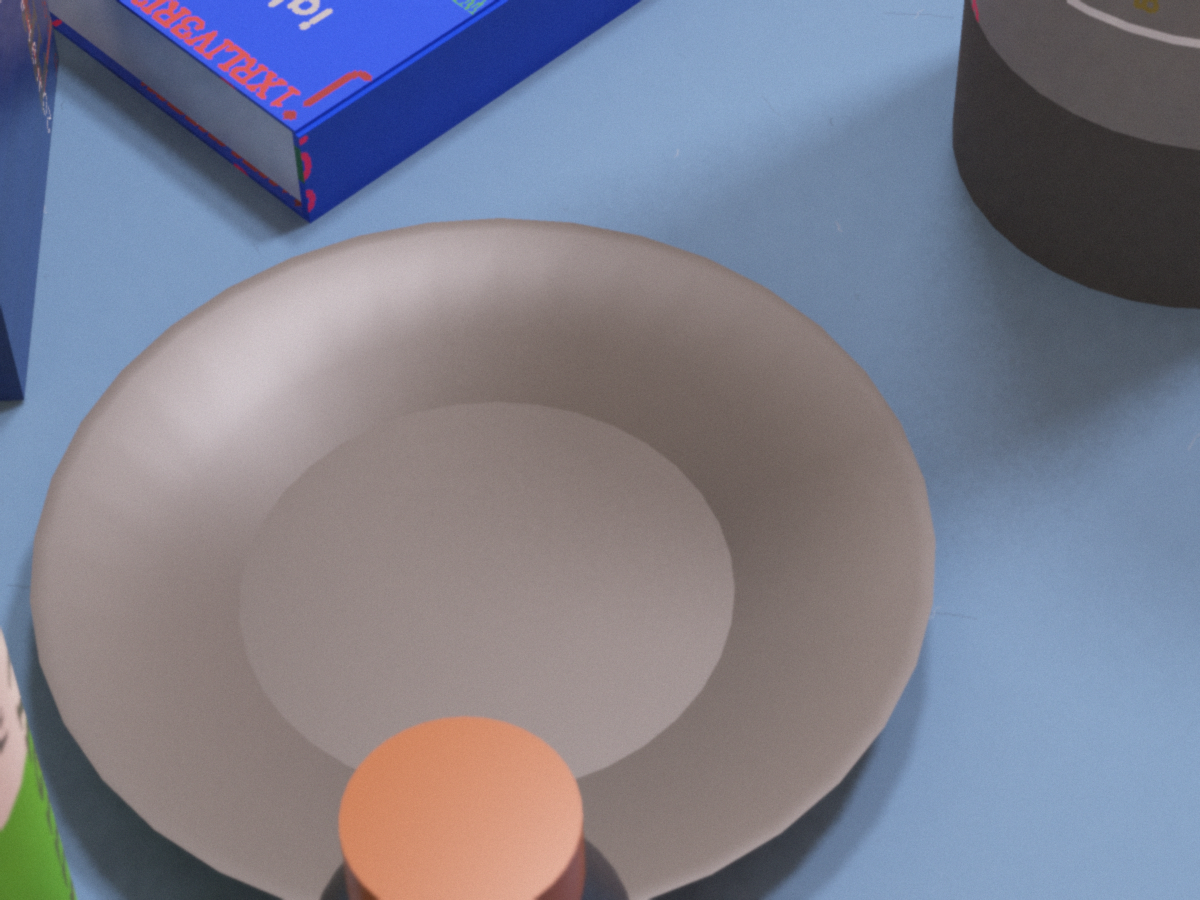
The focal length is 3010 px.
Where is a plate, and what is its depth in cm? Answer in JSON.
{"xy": [484, 546], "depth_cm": 51.3}
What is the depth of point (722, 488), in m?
0.518
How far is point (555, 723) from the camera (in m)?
0.489
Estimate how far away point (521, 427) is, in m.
0.530
